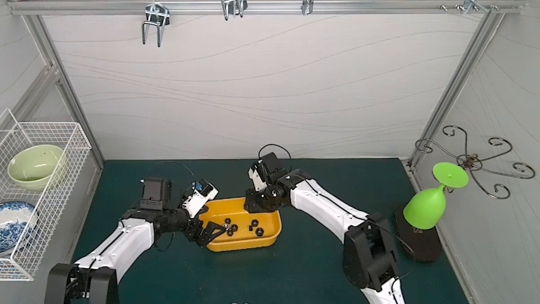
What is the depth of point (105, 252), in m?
0.532
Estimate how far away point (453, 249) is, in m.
1.058
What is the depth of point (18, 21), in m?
0.816
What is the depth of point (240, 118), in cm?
114.3
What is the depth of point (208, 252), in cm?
100.2
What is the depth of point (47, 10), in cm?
79.5
